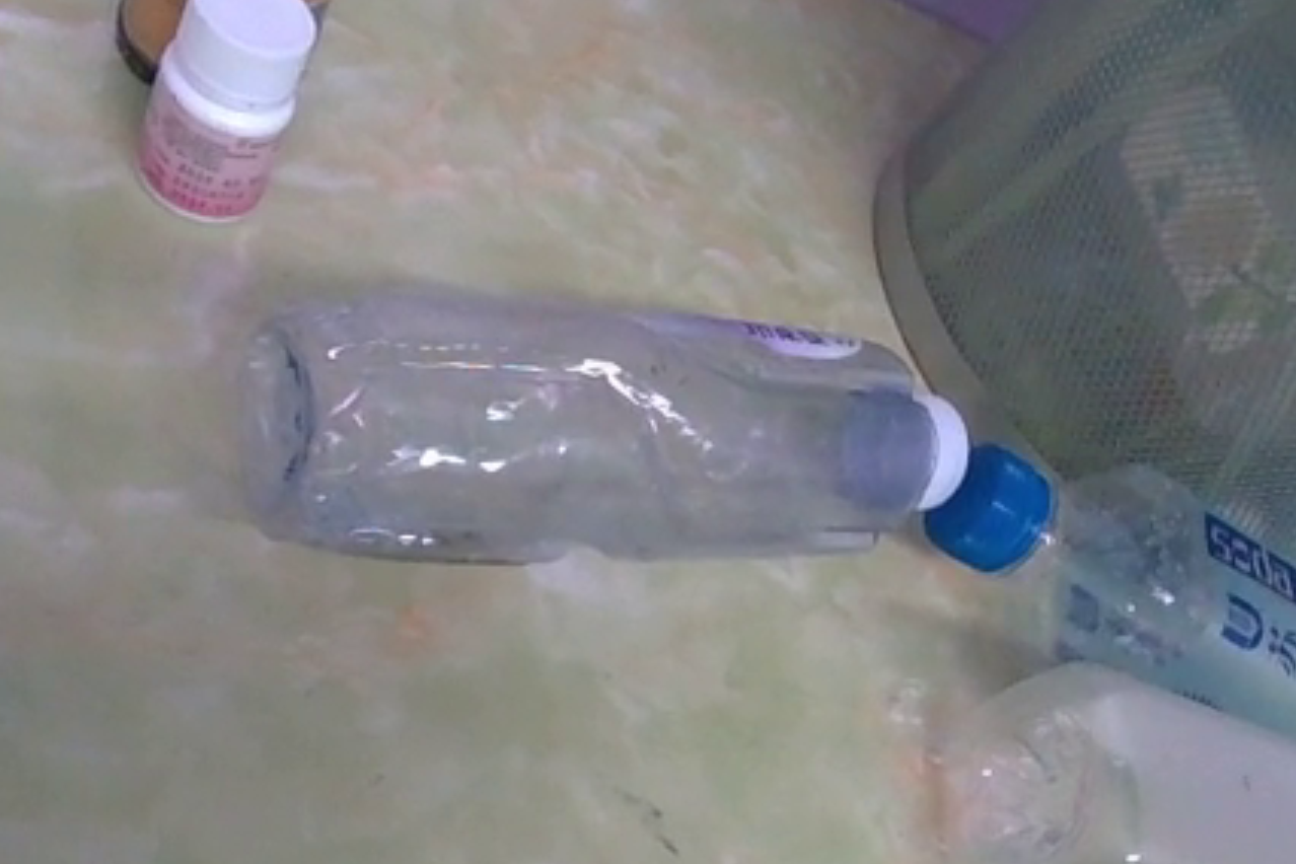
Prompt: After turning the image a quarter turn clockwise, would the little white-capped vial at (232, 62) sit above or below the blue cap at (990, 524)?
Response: Above.

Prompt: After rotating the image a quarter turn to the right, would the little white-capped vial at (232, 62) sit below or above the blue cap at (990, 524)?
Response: Above.

